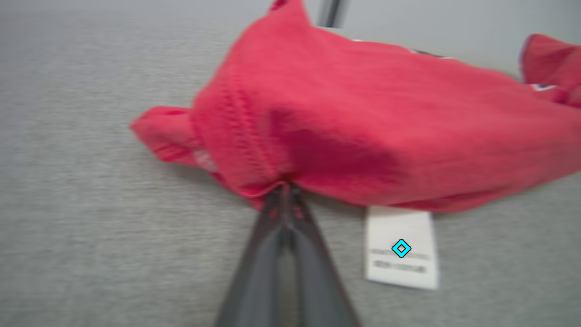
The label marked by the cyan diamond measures 0.031 m across.
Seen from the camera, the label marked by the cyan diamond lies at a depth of 0.093 m.
